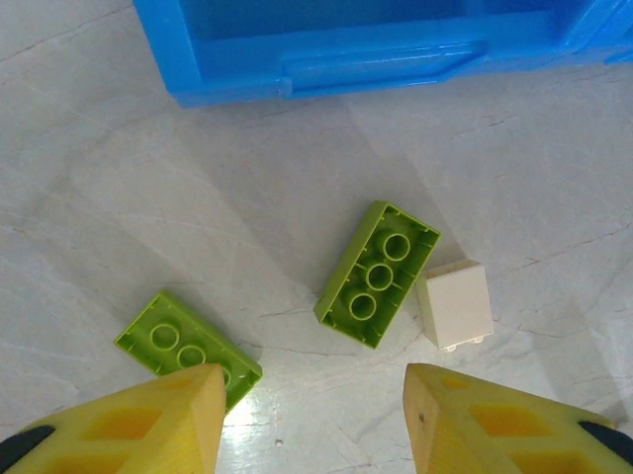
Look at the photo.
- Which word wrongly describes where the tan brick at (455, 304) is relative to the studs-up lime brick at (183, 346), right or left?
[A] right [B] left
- B
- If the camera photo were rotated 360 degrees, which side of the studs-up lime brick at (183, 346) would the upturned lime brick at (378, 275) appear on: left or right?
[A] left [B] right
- B
